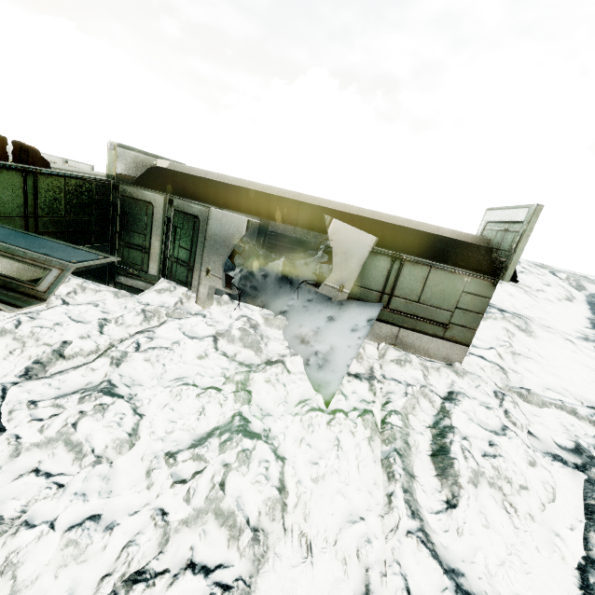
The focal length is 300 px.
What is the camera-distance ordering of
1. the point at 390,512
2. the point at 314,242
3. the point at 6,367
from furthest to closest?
the point at 314,242 > the point at 6,367 > the point at 390,512

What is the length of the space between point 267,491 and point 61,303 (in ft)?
20.7

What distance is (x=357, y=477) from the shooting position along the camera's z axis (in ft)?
15.0

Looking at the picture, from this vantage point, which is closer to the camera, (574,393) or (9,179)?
(9,179)

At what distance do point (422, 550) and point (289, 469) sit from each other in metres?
1.93

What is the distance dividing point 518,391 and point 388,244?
4.80m

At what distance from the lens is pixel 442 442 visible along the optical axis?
17.9ft

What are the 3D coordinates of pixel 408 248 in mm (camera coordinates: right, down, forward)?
(2903, -1286, 7835)

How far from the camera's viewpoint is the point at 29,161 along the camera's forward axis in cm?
683

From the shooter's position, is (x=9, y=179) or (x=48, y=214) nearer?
(x=9, y=179)

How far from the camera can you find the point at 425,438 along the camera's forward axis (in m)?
5.59

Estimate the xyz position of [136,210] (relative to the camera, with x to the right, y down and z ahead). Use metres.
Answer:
(-4.72, -2.56, 8.77)

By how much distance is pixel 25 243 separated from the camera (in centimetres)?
484

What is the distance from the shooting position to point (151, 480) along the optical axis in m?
3.89

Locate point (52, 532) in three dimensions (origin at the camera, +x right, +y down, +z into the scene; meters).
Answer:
(-2.66, 2.56, 3.25)

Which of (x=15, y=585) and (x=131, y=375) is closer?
(x=15, y=585)

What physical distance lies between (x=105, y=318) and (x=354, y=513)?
20.2ft

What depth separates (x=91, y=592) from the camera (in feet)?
9.67

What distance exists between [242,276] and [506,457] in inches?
304

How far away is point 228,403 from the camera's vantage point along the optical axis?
517cm

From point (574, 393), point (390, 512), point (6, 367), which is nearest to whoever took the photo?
point (390, 512)

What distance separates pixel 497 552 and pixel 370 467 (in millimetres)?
1872

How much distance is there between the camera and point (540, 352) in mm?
9405
